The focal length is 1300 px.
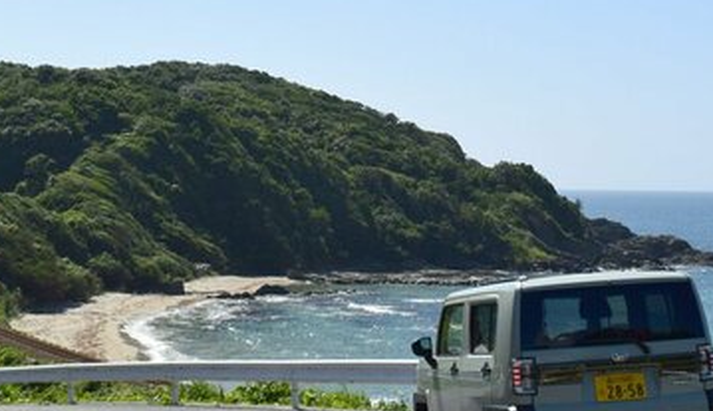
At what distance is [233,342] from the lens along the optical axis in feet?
263

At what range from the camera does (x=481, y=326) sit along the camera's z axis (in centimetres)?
1047

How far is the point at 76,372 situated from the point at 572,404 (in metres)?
20.2

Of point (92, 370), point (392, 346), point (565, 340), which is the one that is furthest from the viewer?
point (392, 346)

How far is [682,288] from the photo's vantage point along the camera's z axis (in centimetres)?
979

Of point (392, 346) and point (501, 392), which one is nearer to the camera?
point (501, 392)

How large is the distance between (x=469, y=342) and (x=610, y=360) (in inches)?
61.4

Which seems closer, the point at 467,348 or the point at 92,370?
the point at 467,348

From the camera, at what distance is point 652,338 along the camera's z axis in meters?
9.60

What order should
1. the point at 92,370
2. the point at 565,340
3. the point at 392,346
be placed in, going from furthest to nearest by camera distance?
1. the point at 392,346
2. the point at 92,370
3. the point at 565,340

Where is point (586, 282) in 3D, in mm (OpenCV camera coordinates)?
(1730, 581, 9672)

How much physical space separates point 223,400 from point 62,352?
31889 mm

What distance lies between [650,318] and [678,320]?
8.7 inches

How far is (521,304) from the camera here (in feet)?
31.9

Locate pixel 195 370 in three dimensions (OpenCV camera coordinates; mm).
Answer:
(-3038, 3123, 24706)

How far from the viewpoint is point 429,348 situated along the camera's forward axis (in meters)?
11.8

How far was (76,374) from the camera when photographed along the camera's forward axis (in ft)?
92.2

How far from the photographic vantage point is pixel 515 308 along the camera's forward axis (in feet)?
31.9

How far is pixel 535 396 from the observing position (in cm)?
946

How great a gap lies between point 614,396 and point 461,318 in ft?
6.29

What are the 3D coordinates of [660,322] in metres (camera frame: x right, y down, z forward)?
(2.30, 0.88, 9.69)

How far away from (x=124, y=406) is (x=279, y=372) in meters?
5.02
